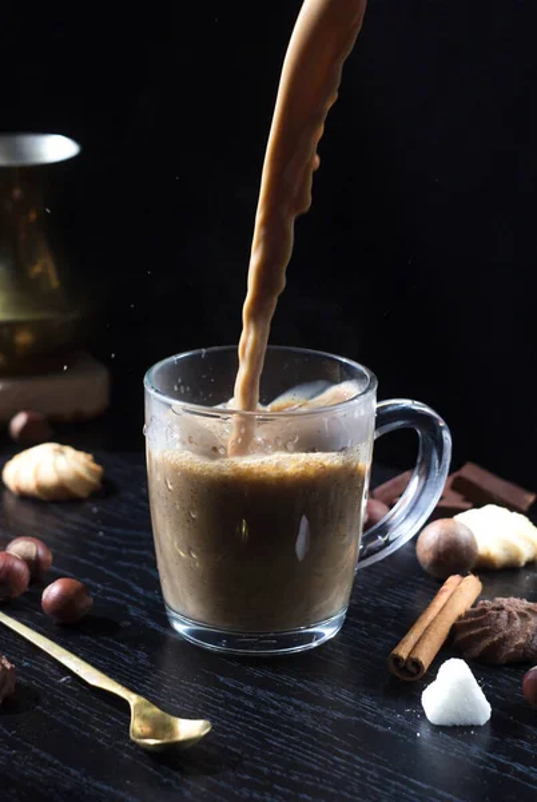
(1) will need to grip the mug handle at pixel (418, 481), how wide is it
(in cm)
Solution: 2.8 cm
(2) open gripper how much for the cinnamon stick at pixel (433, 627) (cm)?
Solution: 1.1 cm
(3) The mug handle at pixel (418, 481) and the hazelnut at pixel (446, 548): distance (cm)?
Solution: 4.0 cm
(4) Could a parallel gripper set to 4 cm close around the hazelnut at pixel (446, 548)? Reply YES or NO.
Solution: YES
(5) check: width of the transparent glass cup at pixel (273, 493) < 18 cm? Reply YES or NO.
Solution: YES
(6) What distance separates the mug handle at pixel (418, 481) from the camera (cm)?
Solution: 62.8 cm
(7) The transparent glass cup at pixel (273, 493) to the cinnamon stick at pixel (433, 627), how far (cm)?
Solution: 7.7 cm
